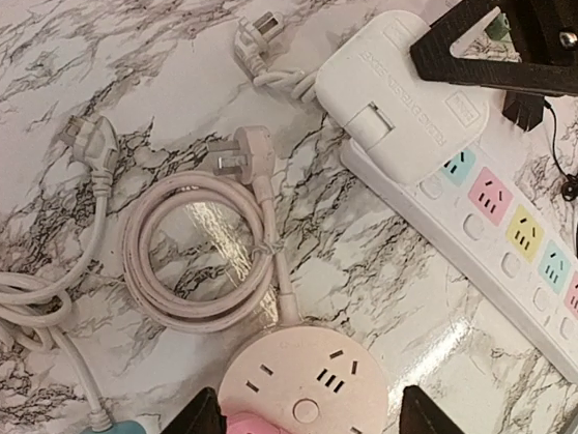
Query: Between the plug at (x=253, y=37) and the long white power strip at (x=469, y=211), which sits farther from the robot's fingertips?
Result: The plug.
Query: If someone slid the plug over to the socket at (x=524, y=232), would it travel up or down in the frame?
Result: Down.
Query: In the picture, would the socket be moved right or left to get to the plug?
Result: Left.
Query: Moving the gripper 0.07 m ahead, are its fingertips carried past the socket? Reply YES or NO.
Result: NO.
